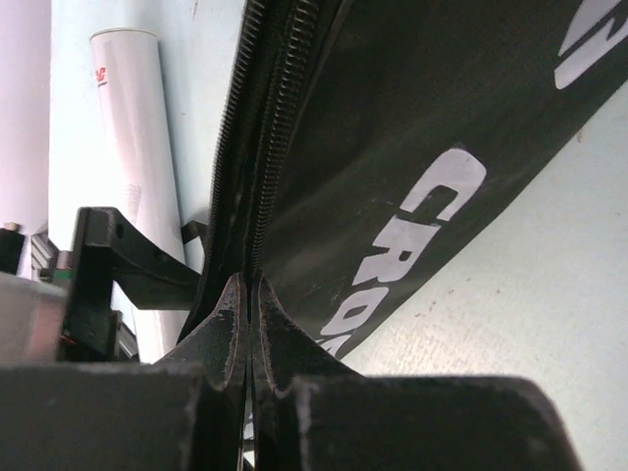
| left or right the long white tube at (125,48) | left |
